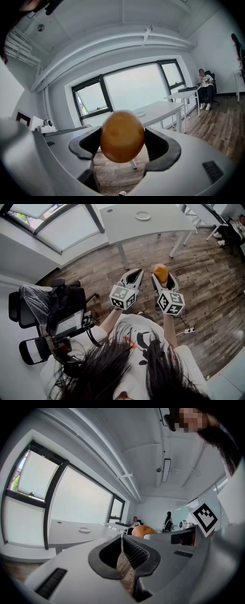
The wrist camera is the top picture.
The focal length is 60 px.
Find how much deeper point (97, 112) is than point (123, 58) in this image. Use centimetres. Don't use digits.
twenty-six centimetres
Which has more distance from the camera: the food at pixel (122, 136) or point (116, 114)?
point (116, 114)
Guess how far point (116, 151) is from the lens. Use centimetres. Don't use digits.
seven centimetres
